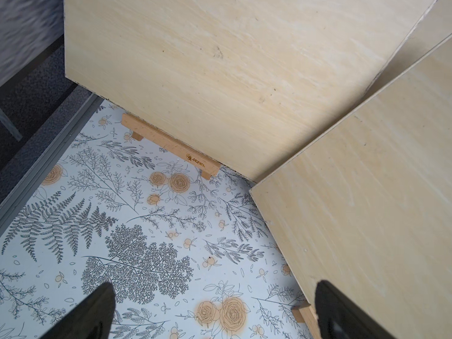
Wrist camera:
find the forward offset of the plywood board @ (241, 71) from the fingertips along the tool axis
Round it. Around 26 cm forward.
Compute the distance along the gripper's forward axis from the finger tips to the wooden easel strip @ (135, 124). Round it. 30 cm or so.
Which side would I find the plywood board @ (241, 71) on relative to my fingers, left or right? Should be right.
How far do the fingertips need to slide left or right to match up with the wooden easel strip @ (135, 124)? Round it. 13 cm left.
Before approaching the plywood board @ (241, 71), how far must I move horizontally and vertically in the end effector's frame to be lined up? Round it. You'd move 4 cm right and 8 cm up.
